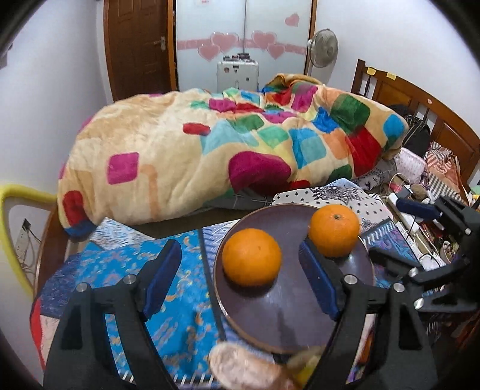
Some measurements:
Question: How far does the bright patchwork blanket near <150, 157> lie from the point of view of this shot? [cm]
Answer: 40.1 centimeters from the camera.

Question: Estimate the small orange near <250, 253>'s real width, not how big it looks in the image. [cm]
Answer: Somewhere near 6.0 centimeters.

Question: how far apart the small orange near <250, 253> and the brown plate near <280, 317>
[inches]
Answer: Close to 3.2 inches.

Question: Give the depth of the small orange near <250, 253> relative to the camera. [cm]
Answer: Estimated at 16.9 centimeters.

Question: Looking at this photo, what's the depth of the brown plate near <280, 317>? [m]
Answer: The brown plate near <280, 317> sits about 0.159 meters away.

